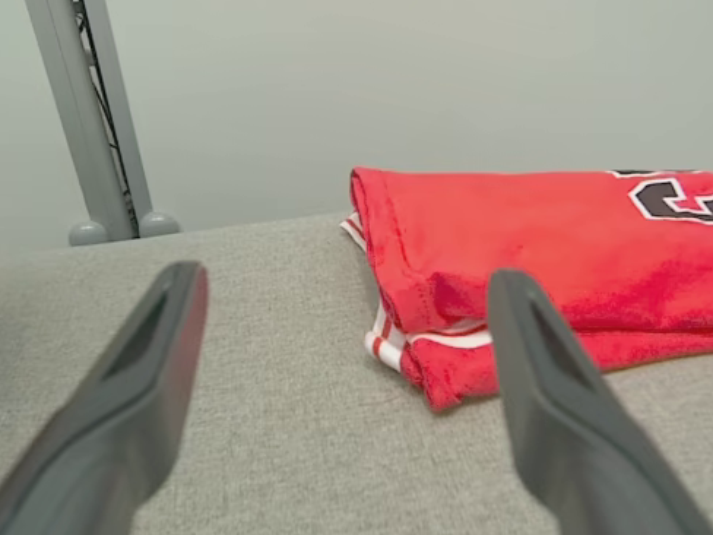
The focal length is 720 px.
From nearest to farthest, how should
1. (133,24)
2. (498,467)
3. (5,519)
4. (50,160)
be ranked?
1. (5,519)
2. (498,467)
3. (133,24)
4. (50,160)

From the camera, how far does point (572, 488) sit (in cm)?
7.7

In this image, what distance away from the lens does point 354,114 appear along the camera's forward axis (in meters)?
0.68

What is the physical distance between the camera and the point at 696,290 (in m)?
0.30

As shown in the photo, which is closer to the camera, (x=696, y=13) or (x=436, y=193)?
(x=436, y=193)

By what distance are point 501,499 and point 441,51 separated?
0.50 m

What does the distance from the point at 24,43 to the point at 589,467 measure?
666mm

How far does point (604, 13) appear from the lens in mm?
653

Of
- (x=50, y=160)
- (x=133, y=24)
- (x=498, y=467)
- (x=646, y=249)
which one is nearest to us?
(x=498, y=467)

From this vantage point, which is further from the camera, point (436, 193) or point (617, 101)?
point (617, 101)

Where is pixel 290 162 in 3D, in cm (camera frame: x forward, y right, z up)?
(69.9, -6.6, 10.5)

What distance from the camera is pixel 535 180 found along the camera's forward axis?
15.00 inches

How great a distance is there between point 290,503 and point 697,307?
18.6cm

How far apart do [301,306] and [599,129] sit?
48.7 centimetres

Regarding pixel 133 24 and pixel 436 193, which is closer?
pixel 436 193

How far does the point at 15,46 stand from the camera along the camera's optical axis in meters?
0.62

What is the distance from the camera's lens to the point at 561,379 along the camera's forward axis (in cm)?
8.5

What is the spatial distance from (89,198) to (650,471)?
700 mm

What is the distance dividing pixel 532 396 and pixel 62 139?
668 millimetres

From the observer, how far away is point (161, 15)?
0.61 metres

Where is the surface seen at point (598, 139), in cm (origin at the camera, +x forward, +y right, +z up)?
(72.0, 24.6, 13.2)

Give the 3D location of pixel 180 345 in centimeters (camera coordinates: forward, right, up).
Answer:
(9.1, -2.3, -1.0)

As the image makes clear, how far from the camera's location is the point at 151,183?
0.70 metres
